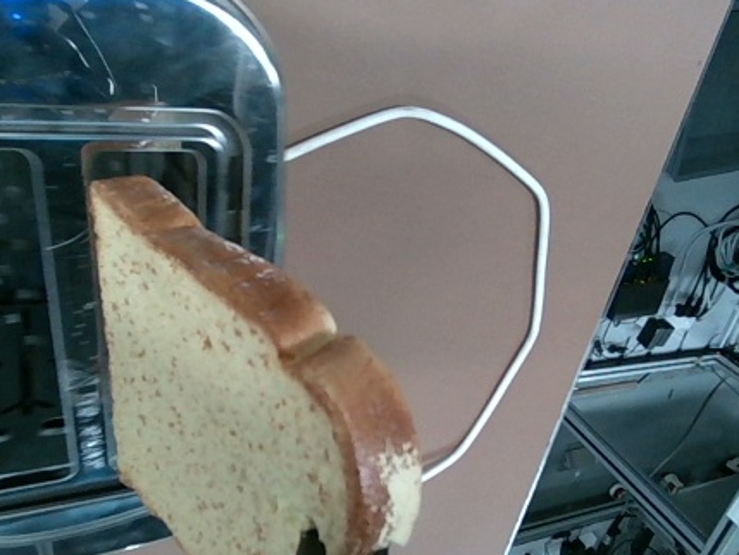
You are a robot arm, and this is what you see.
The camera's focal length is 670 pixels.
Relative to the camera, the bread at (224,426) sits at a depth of seventeen centimetres.
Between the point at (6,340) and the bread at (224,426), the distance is twelve centimetres.
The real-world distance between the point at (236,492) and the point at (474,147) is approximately thirty-eight centimetres.
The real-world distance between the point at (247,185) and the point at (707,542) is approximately one hundred thirty-six centimetres.
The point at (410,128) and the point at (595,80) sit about sixteen centimetres from each other.
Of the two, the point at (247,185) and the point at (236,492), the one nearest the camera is the point at (236,492).
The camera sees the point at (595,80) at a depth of fifty-two centimetres.
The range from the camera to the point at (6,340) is twenty-four centimetres.
